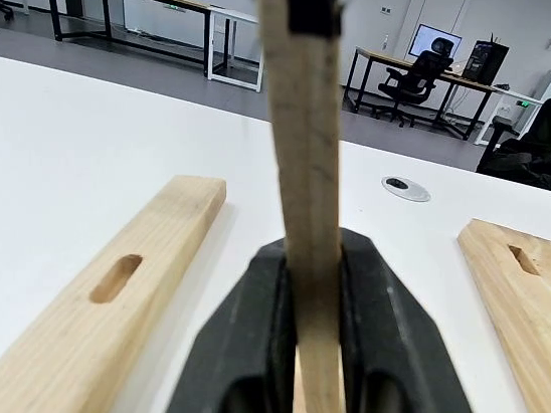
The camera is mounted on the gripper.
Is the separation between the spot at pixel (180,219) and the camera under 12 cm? No.
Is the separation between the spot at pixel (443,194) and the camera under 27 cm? No.
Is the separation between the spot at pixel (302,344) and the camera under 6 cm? No.
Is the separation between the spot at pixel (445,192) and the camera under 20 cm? No.
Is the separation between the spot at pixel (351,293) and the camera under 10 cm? Yes.
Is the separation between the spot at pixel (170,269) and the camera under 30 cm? Yes.
